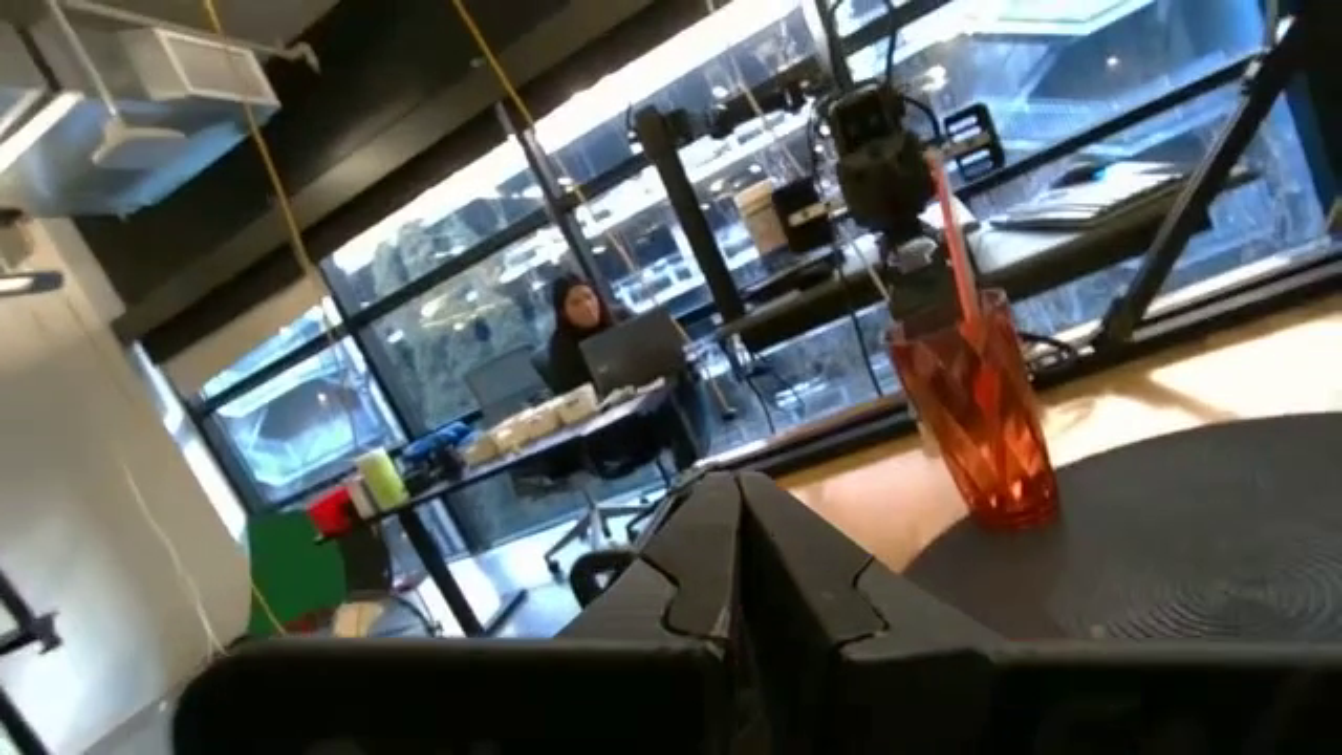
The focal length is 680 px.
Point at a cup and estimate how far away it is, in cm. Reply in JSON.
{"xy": [957, 359], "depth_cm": 47.4}
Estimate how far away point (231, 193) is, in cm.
371.1
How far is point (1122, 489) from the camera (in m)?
0.48
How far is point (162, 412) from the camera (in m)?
4.26
